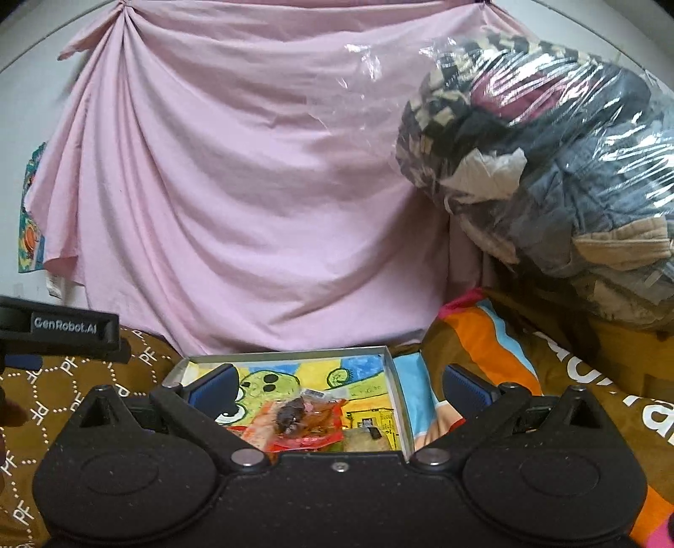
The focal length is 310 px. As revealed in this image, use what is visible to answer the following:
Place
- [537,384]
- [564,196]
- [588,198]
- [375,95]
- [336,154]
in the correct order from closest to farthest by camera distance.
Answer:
[588,198] < [564,196] < [537,384] < [375,95] < [336,154]

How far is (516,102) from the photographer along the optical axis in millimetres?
272

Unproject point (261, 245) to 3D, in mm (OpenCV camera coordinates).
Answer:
(-140, -80, 542)

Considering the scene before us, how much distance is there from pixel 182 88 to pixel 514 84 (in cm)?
62.3

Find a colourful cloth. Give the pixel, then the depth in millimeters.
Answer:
[484,337], 399 millimeters

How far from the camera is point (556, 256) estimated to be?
305 mm

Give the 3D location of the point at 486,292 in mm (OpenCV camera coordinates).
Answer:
(220, 3, 441)

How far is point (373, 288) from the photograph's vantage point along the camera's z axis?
0.556 meters

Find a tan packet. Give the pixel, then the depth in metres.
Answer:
(362, 441), 0.295 metres

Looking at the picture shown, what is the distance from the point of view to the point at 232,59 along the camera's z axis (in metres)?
0.500

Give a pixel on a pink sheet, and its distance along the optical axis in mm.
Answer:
(252, 189), 537 mm

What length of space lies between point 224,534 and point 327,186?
1.856 ft

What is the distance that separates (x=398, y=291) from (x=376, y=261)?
0.066 m

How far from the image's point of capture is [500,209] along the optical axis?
350 millimetres

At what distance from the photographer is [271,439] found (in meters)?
0.293

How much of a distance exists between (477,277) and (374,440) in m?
0.362

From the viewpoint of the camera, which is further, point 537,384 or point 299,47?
point 299,47

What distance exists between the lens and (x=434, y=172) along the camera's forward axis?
0.376 meters

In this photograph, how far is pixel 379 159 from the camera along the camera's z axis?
553 millimetres

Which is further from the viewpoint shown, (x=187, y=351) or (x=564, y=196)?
(x=187, y=351)
